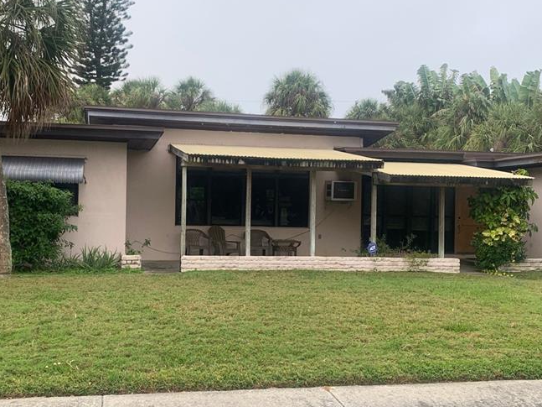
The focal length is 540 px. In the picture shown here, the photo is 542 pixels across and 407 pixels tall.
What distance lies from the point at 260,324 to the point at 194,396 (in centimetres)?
233

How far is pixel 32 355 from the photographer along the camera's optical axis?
5405mm

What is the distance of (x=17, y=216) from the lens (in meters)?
10.4

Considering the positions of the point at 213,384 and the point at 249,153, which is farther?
the point at 249,153

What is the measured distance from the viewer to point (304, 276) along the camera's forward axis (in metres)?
11.0

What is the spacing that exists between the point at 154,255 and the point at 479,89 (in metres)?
22.6

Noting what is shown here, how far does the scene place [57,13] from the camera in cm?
953

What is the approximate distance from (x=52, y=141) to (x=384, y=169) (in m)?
7.90

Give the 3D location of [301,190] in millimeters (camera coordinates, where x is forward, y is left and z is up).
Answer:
(15018, -844, 363)

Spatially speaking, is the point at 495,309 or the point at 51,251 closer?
the point at 495,309

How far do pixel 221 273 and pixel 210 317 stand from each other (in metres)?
3.87

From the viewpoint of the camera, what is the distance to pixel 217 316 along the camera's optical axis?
7.23 m

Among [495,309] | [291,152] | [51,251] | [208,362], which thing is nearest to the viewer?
[208,362]

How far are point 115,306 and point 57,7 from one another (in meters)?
5.60

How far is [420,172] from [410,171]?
9.1 inches

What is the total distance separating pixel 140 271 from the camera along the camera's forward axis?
37.3ft

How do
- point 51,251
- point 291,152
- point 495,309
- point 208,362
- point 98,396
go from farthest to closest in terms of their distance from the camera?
point 291,152
point 51,251
point 495,309
point 208,362
point 98,396

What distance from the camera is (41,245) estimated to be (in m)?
10.6

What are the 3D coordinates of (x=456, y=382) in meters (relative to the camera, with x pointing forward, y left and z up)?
(5.39, -1.83, -1.77)

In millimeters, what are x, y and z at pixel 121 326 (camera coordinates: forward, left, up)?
(6591, 1868, -1532)

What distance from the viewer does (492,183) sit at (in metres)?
13.1

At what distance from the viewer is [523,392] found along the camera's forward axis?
5166mm

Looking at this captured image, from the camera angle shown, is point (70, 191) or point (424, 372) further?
point (70, 191)
